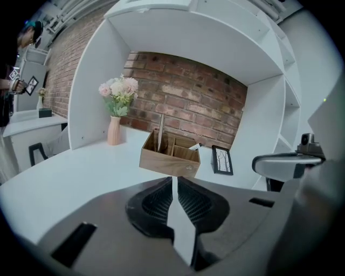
Looking at this photo, what's the depth of the tall thin stick at (x=160, y=130)?
[A] 268 millimetres
[B] 153 millimetres
A
What distance separates the point at (x=149, y=84) from the camera?
[A] 801 millimetres
[B] 408 millimetres
B
From the camera's point of view, which is nearer: the point at (x=227, y=110) or the point at (x=111, y=117)?
[A] the point at (x=227, y=110)
[B] the point at (x=111, y=117)
B
What's the straight distance from the tall thin stick at (x=160, y=130) over to the point at (x=131, y=180)?
[A] 85 millimetres
[B] 175 millimetres
B
The point at (x=152, y=98) or the point at (x=131, y=180), farther from camera?
[A] the point at (x=131, y=180)
[B] the point at (x=152, y=98)
B
